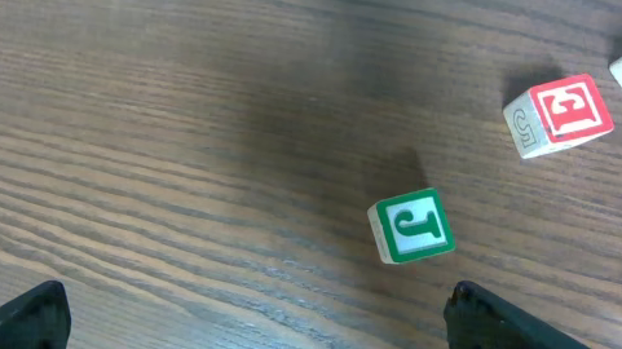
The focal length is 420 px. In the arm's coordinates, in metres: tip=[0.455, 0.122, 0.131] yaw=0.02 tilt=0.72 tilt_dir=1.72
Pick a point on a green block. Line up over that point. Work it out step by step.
Green block: pixel (407, 216)
Where the gripper would land: (280, 285)
Gap right in the picture ≈ 0.062 m
Gap up in the picture ≈ 0.033 m
Picture right, in the arm's axes = (cos(yaw), sin(yaw)) = (cos(0.02), sin(0.02)) = (1.000, 0.020)
Picture up, in the arm's axes = (-sin(yaw), cos(yaw)) = (-0.020, 1.000)
Move = gap right × picture right + gap up × picture up = 0.062 × (1.000, 0.020) + 0.033 × (-0.020, 1.000) = (0.061, 0.034) m
New position = tip + move = (0.455, 0.122) + (0.061, 0.034) = (0.516, 0.156) m
Length of the move = √(0.061² + 0.034²) = 0.070 m
Lined up already (within 0.02 m)? 0.070 ≥ 0.02, so no
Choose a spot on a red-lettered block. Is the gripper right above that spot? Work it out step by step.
Red-lettered block: pixel (556, 116)
Where the gripper would land: (280, 285)
Gap right in the picture ≈ 0.135 m
Gap up in the picture ≈ 0.079 m
Picture right, in the arm's axes = (cos(yaw), sin(yaw)) = (cos(0.02), sin(0.02)) = (1.000, 0.020)
Picture up, in the arm's axes = (-sin(yaw), cos(yaw)) = (-0.020, 1.000)
Move = gap right × picture right + gap up × picture up = 0.135 × (1.000, 0.020) + 0.079 × (-0.020, 1.000) = (0.133, 0.082) m
New position = tip + move = (0.455, 0.122) + (0.133, 0.082) = (0.588, 0.204) m
Length of the move = √(0.133² + 0.082²) = 0.156 m
Lined up (within 0.02 m)? 0.156 ≥ 0.02, so no
